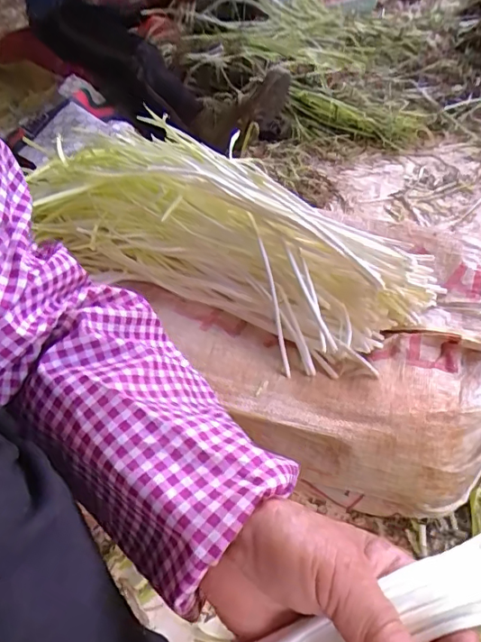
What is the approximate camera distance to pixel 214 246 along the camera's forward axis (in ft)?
1.887

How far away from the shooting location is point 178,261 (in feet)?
1.980

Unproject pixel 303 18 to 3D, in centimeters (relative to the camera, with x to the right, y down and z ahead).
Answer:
(15.7, -75.9, 127.6)

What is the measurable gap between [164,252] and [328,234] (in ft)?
0.654

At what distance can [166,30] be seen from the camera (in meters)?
1.324

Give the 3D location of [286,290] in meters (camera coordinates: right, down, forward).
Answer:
(0.050, -0.032, 0.544)

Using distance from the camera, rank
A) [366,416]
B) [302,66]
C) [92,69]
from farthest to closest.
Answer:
[92,69] > [302,66] > [366,416]

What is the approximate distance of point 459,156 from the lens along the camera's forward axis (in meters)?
1.047

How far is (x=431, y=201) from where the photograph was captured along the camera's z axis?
0.940 m

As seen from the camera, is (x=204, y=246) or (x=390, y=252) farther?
(x=204, y=246)

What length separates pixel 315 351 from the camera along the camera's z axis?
52.6cm

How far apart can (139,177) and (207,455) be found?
427mm

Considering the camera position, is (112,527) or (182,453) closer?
(182,453)

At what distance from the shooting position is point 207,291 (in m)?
0.594

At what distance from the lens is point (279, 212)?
55.8 centimetres

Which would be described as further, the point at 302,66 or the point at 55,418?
the point at 302,66

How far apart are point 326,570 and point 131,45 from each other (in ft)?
4.012

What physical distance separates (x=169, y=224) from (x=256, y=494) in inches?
16.32

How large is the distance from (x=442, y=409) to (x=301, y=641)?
28.1 centimetres

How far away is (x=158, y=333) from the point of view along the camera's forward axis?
1.124 feet

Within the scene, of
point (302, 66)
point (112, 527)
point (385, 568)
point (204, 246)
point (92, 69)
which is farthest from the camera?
point (92, 69)

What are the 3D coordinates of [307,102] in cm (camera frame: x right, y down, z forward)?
(14.6, -47.6, 110.8)

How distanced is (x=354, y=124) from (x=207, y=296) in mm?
694
